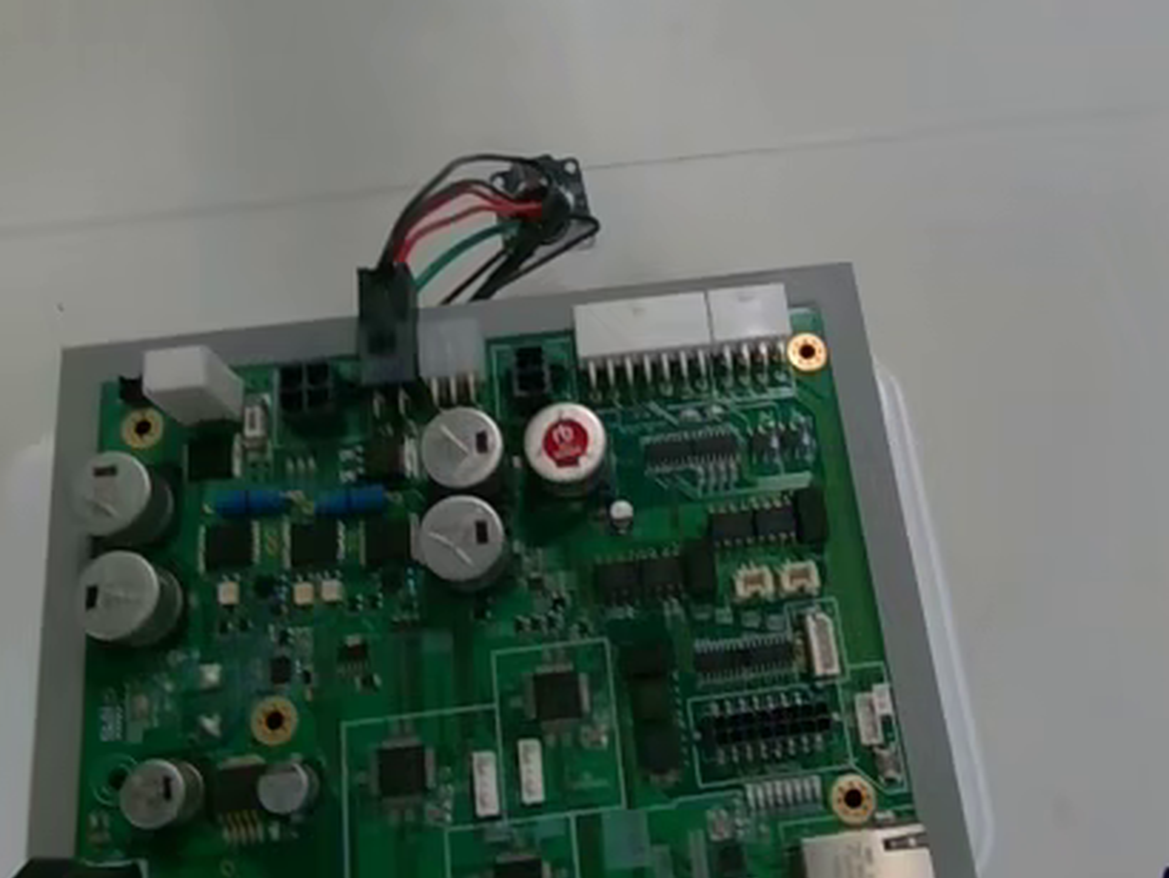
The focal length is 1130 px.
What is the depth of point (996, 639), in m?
0.379
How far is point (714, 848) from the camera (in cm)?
23.1
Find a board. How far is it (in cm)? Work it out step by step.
Position in the image: (685, 705)
Opposite edges: (87, 722), (876, 616)
Apparent size = √((876 - 87)² + (722 - 616)²) = 796 px
True size ≈ 17.3 cm
Depth = focal length × true size / apparent size = 1130 × 17.3 / 796 = 24.6 cm
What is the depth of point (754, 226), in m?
0.441
